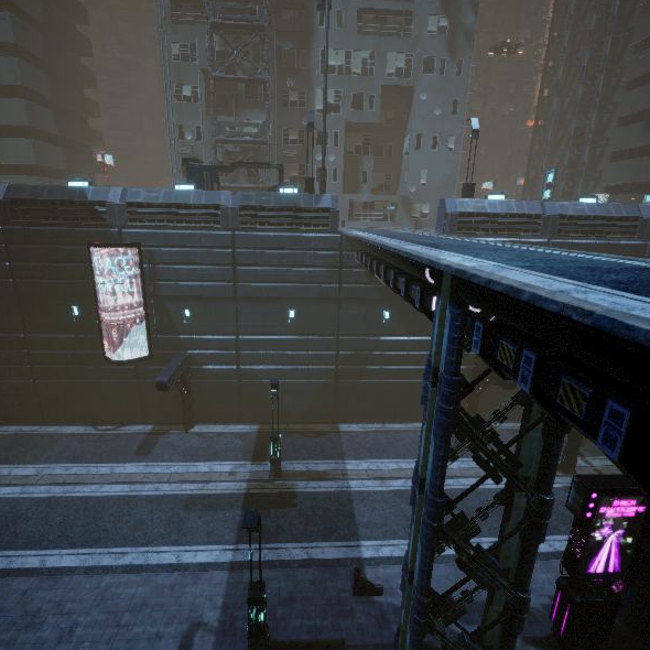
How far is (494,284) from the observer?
4.19m

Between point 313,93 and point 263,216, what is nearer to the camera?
point 263,216

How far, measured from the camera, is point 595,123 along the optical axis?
35616 millimetres

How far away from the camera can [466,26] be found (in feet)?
95.0

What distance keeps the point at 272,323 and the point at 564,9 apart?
46.0 metres

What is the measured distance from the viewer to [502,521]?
32.8 feet

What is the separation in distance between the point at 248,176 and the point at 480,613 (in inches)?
1224

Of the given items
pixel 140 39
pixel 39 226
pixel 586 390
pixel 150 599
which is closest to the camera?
pixel 586 390

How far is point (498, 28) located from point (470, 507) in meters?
66.2

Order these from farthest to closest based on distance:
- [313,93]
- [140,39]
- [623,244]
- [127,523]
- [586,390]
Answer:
1. [140,39]
2. [313,93]
3. [623,244]
4. [127,523]
5. [586,390]

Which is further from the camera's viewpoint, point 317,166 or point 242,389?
point 317,166

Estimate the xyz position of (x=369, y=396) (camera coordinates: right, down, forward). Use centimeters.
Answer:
(282, 451, 2271)

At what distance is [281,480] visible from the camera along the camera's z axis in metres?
18.0

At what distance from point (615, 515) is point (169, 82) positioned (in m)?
37.6

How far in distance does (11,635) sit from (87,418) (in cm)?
1241

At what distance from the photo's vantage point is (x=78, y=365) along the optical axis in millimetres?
20745

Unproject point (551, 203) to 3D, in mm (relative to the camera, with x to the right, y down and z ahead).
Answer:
(13349, -7217, 20748)

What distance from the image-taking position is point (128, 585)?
12.8m

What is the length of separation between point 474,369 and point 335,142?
2268cm

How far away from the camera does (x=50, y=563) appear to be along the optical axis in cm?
1344

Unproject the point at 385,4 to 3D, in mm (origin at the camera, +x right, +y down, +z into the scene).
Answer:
(4890, -26265, 28121)

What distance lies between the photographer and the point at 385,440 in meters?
21.5

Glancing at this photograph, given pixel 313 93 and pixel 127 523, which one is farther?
pixel 313 93
